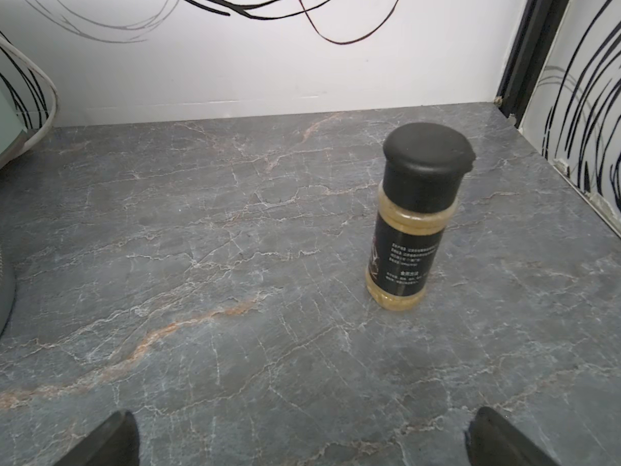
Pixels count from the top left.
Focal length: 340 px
If this photo were rotated 180 degrees, which would then sit nearer the bottom edge, the black label at column 406, row 252 or the spice shaker at column 416, row 174? the spice shaker
If you were aiming the camera, would you swing it left or right to put the black label at column 406, row 252 dead centre? right
